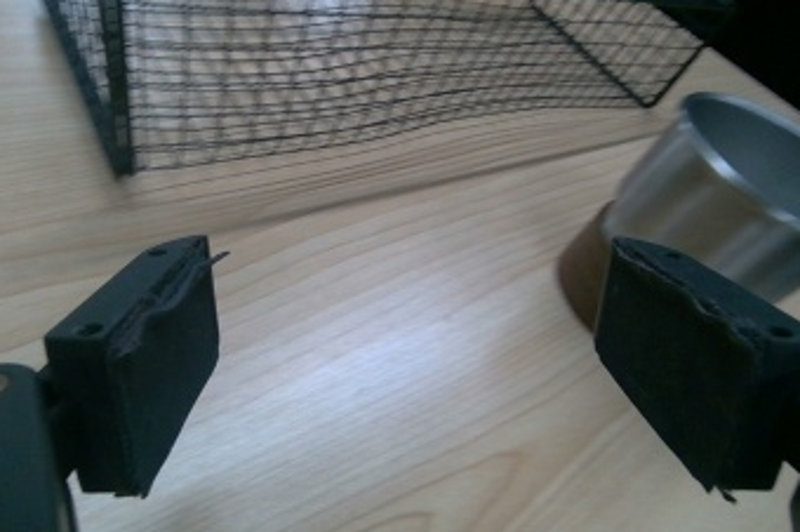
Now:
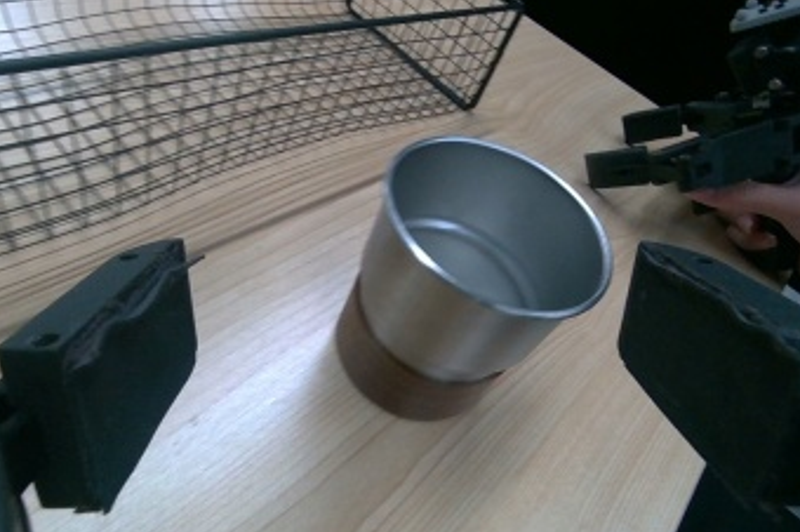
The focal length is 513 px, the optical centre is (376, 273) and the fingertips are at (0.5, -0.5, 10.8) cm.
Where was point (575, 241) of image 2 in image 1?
out of view
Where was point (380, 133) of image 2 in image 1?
[571, 114]
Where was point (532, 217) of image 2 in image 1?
[791, 176]
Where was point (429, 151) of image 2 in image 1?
[707, 105]
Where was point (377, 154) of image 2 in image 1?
[572, 131]
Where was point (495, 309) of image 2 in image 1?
[789, 226]
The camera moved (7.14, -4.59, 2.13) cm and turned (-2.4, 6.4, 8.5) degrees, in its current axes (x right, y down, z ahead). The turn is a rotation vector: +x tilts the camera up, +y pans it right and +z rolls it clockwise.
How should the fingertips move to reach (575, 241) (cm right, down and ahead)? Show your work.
Match in image 1: out of view, so can't triangulate
Depth ≈ 18.4 cm
Right of the camera = (x - centre x) · depth / focal length = (575 - 376) · 18.4 / 513 = 7.1 cm
Down from the camera = (y - centre y) · depth / focal length = (241 - 273) · 18.4 / 513 = -1.1 cm
From the fingertips = (right, down, depth) - fingertips = (7.1, -1.1, 18.4) - (0.5, -0.5, 10.8) = (6.6, -0.6, 7.6) cm
Between the fingers? no
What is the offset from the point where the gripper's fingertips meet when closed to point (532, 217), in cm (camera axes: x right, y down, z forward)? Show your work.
Match in image 1: (791, 176)
Lens distortion: small
With the camera's turn undone = (791, 176) rotated by (2.4, -6.4, -8.5) degrees = (689, 109)
Disparity in x = 689 - 532 = 157 px
Pixels from centre = 689 - 376 = 313 px
Depth = (focal length · move right - pixels from centre · move ahead) / disparity = (513 · 7.14 - 313 · 2.13) / 157 = (3662.82 - 666.69) / 157 = 2996.13 / 157 = 19.1 cm
Right of the camera = (x - centre x) · depth / focal length = (532 - 376) · 19.1 / 513 = 5.8 cm
Down from the camera = (y - centre y) · depth / focal length = (217 - 273) · 19.1 / 513 = -2.1 cm
From the fingertips = (right, down, depth) - fingertips = (5.8, -2.1, 19.1) - (0.5, -0.5, 10.8) = (5.3, -1.6, 8.3) cm
Between the fingers? no
